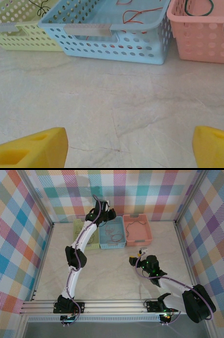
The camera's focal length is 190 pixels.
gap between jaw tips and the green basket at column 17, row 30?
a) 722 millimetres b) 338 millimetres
b) 338 millimetres
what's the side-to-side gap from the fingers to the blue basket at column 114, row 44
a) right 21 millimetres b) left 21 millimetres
b) left 21 millimetres
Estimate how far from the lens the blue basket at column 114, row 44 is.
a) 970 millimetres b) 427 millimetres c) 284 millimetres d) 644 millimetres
c) 284 millimetres
